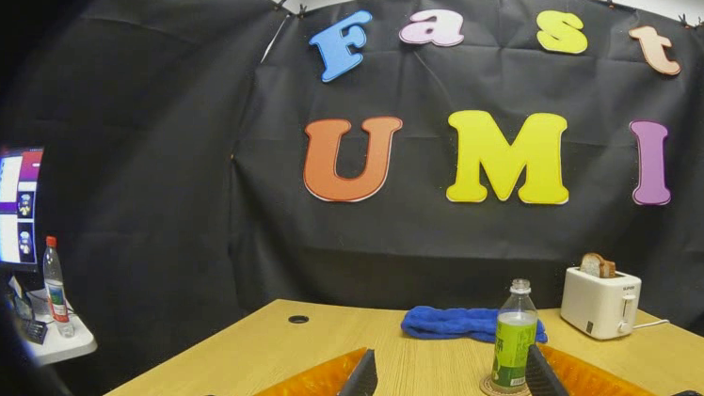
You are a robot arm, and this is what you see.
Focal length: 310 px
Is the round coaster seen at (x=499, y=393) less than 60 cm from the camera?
Yes.
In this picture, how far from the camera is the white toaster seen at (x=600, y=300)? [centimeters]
About 40.8 cm.
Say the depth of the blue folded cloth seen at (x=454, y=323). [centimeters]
About 56.6 cm.
